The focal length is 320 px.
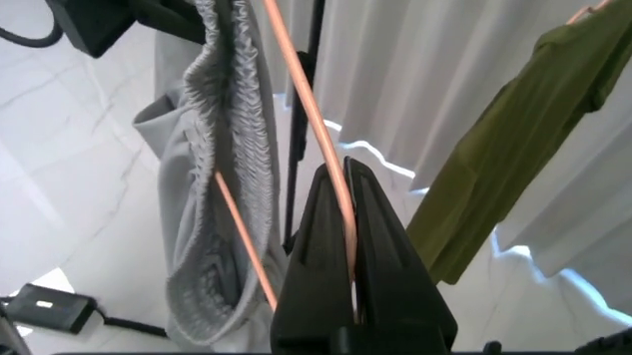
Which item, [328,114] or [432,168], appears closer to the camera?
[432,168]

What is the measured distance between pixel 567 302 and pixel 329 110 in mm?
1269

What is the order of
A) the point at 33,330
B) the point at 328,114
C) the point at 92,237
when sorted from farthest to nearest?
the point at 328,114 → the point at 92,237 → the point at 33,330

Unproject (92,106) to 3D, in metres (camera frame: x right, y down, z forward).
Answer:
(-1.129, -0.360, 1.592)

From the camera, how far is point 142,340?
921 mm

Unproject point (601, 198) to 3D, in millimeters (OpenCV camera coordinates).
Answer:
(883, 67, 986)

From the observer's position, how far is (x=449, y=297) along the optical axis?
1.142m

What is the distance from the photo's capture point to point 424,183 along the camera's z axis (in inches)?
56.32

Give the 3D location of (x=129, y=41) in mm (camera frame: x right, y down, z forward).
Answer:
(-1224, -893, 2069)

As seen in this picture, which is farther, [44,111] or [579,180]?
[44,111]

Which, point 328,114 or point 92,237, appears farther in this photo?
point 328,114

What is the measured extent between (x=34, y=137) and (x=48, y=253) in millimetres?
655

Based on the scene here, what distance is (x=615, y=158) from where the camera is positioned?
912 mm

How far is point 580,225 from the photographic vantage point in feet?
3.479

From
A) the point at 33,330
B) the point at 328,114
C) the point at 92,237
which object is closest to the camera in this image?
the point at 33,330

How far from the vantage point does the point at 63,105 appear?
1563mm

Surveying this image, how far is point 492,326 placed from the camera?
107.5cm

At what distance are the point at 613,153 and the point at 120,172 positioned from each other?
1722mm

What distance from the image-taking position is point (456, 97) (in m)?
1.139

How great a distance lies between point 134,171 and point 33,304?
0.592 metres

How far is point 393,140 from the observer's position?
4.822 feet

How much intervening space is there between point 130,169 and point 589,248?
175.0 centimetres

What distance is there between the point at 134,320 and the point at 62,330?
0.179 metres
